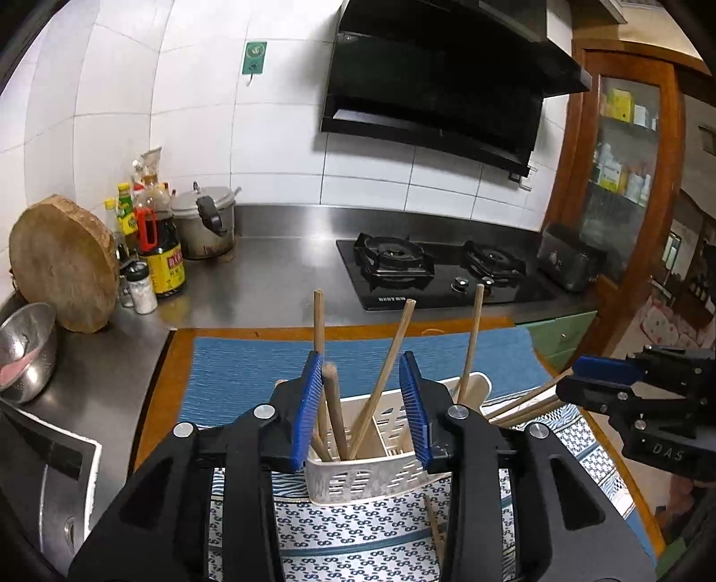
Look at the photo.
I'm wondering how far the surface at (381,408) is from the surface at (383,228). About 34.0 inches.
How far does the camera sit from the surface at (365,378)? About 16.7 inches.
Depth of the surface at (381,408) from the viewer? About 9.7 inches.
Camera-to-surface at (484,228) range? About 45.1 inches.
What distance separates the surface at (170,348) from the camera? About 16.5 inches.
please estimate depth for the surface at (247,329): About 20.0 inches.
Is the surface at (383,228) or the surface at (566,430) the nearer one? The surface at (566,430).
